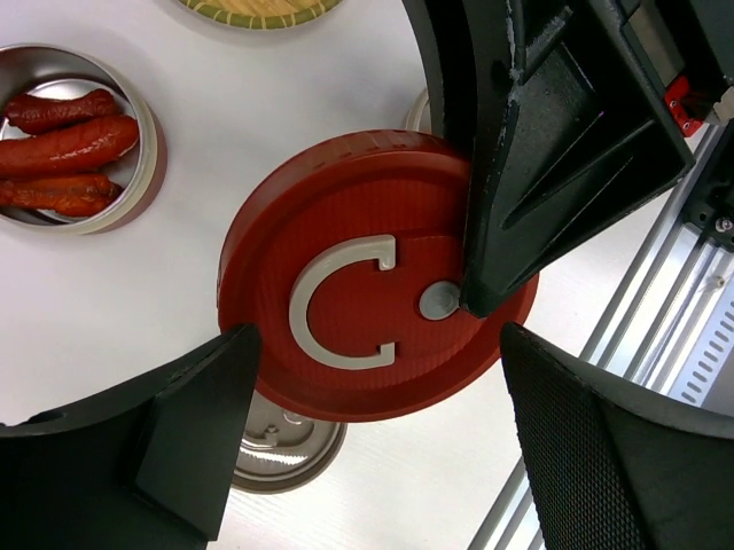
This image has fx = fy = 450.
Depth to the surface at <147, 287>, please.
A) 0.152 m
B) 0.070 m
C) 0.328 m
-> C
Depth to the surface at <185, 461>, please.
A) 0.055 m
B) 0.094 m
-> B
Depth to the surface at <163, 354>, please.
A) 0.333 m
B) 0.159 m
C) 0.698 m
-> A
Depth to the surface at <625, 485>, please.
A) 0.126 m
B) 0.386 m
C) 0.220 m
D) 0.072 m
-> D
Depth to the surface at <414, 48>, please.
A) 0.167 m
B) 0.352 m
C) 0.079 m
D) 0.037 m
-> B
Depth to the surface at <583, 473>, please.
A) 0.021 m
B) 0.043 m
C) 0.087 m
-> C
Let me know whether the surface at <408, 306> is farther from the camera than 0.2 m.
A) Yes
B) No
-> B
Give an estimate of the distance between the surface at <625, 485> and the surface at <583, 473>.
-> 0.016 m
